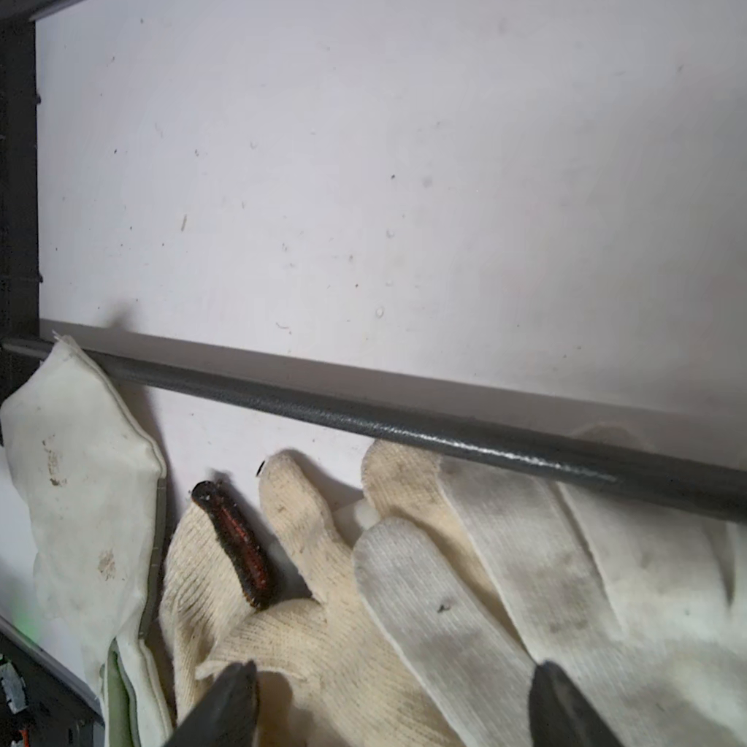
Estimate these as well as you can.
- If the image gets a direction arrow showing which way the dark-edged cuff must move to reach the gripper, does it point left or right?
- right
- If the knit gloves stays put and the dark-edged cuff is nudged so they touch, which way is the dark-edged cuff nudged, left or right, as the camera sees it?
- right
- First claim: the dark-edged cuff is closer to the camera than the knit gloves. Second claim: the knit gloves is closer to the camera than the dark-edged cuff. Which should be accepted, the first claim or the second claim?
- the second claim
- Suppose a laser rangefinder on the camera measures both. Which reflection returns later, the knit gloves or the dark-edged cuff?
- the dark-edged cuff
